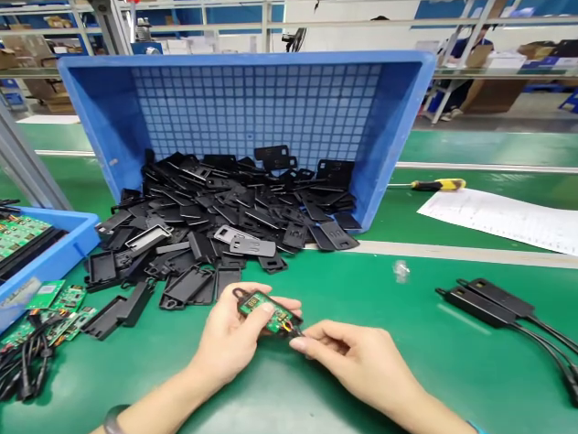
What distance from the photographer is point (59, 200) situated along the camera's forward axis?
0.466 meters

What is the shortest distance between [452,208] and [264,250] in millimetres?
454

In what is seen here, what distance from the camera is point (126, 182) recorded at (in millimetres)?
523

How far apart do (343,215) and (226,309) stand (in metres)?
0.372

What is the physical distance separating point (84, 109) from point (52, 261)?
0.982 feet

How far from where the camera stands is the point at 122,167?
503 millimetres

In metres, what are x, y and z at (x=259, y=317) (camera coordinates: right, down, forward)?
(-0.031, 0.135, 0.290)

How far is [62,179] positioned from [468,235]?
3.336ft

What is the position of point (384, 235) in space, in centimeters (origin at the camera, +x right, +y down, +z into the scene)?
(17.2, 4.6, 57.6)

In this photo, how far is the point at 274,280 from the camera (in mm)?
432

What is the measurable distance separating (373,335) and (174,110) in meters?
0.589

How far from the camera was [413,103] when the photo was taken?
0.395 meters

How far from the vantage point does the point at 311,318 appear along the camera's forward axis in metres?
0.383

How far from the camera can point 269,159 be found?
2.056ft

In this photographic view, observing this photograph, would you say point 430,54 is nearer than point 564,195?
Yes

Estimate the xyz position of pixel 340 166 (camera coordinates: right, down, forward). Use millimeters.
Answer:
(102, -139, 639)

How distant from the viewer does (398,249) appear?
51.9 cm

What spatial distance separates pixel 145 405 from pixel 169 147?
57.9 cm

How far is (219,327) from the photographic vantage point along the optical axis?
0.271 m
